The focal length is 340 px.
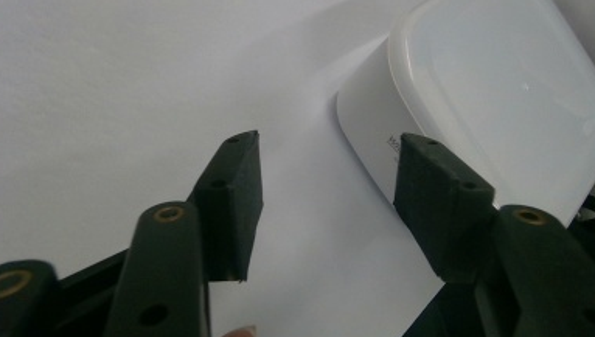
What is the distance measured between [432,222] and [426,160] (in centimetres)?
1.7

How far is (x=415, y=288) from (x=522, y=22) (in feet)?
0.476

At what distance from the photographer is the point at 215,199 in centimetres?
7.4

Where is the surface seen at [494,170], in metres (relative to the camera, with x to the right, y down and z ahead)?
(0.079, 0.001, 0.133)

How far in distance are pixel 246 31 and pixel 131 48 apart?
0.182 ft

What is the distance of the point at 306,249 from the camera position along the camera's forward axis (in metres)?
0.160

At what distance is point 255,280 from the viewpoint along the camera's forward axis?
14.7 cm

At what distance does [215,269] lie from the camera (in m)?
0.075

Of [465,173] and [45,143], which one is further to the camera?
[45,143]

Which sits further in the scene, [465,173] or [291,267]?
[291,267]

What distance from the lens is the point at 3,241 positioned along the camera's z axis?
11.9 cm

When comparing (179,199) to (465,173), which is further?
(179,199)

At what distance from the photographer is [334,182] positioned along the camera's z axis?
0.571ft

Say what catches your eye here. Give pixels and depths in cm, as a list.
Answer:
- box (491, 90): 14.2 cm

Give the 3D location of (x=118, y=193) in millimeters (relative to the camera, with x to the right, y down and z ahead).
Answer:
(-71, 10, 135)

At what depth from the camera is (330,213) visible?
0.554ft

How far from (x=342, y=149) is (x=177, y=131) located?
0.083 m

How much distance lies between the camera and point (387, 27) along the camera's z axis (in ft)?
0.704
